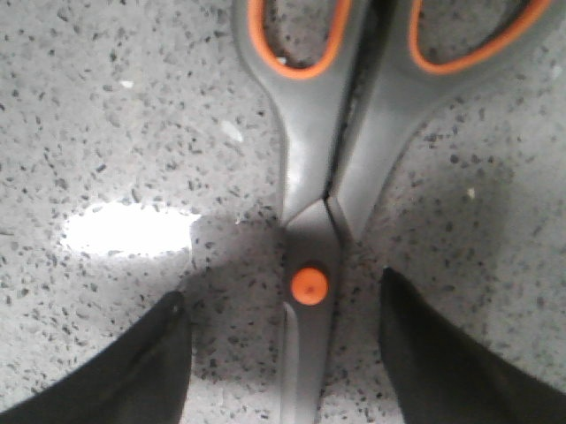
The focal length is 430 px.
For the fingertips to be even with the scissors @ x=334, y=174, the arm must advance 0.010 m.
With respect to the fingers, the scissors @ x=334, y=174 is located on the right.
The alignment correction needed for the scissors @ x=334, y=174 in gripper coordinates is 0.011 m to the right and 0.038 m up.
